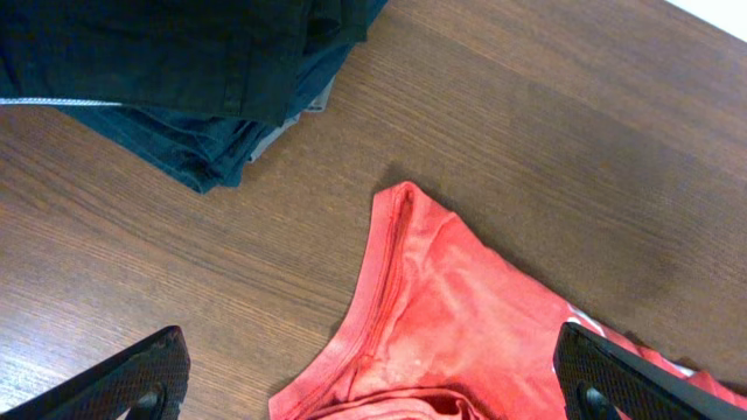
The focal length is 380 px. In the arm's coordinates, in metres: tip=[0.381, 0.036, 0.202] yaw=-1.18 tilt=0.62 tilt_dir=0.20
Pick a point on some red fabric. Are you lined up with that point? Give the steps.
Red fabric: pixel (437, 354)
Where the gripper would land if lowered straight down: (336, 293)
Offset right in the image ≈ 0.081 m
Offset up in the image ≈ -0.047 m
Image right, in the arm's axes = (cos(yaw), sin(yaw)) = (cos(-1.18), sin(-1.18)) = (0.381, -0.925)
Image up, in the arm's axes = (-sin(yaw), cos(yaw)) = (0.925, 0.381)
Move = offset right · image right + offset up · image up = 0.081 · (0.381, -0.925) + (-0.047) · (0.925, 0.381) = (-0.013, -0.093) m
Target = tip + move = (0.381, 0.036) + (-0.013, -0.093) = (0.368, -0.057) m
Distance to move = √((-0.013)² + (-0.093)²) = 0.094 m
Lined up (within 0.02 m)? 0.094 ≥ 0.02, so no
